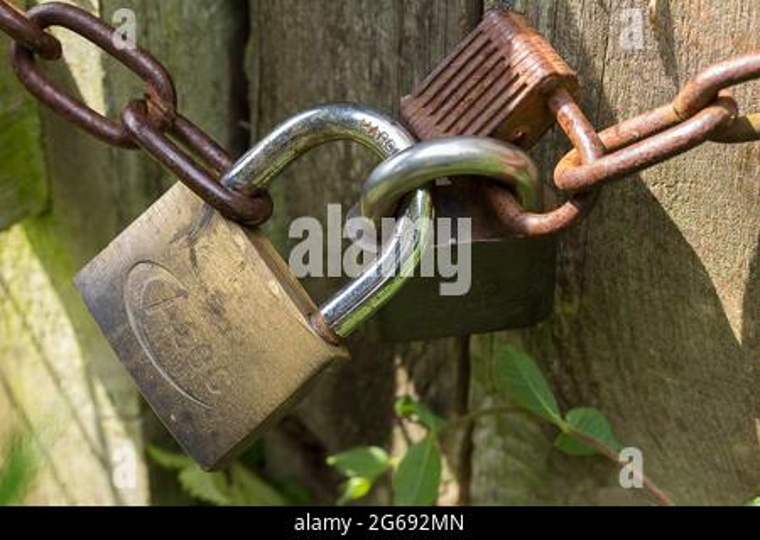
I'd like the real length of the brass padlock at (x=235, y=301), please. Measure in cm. around 7.9cm
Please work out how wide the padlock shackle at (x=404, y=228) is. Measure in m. around 0.040m
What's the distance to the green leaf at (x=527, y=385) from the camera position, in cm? around 40.9cm
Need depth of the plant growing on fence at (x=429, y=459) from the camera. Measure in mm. around 434mm
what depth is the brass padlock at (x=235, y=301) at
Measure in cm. around 37.9cm
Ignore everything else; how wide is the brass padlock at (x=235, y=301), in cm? around 5.0cm
